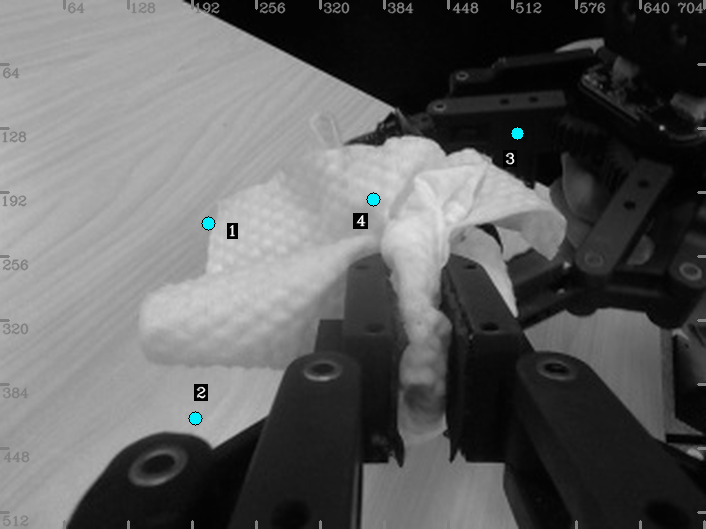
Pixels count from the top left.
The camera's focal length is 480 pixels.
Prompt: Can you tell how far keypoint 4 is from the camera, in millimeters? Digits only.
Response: 109

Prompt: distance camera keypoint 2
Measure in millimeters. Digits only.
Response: 219

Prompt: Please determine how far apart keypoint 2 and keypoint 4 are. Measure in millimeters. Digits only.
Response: 159

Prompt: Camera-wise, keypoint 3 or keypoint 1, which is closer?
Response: keypoint 3

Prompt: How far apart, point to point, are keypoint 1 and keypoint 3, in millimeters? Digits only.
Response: 193

